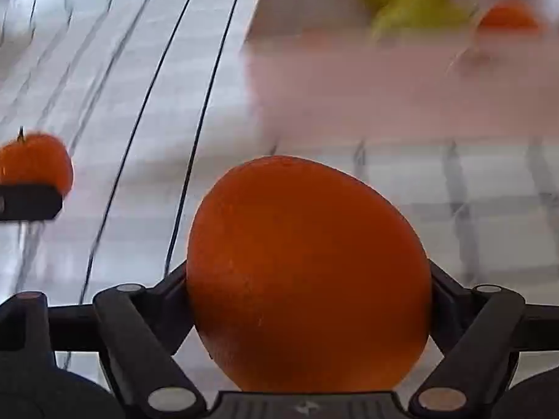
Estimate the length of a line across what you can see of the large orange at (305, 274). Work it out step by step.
Actual size ≈ 5.7 cm
Opposite edges: (187, 274), (429, 274)
Size in the image = 429 - 187 = 242 px
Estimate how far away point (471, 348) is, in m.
0.068
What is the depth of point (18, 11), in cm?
41.7
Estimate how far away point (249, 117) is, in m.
0.271
